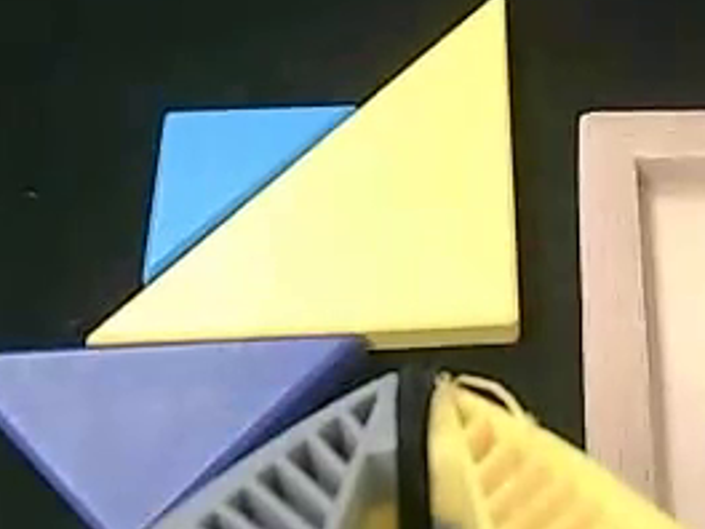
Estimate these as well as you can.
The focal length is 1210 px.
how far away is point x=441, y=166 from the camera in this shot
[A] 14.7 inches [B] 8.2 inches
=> B
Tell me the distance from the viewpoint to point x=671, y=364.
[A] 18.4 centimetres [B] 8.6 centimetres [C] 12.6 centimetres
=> A
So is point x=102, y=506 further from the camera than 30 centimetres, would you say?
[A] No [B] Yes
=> A
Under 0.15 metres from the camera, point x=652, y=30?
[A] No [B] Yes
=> A
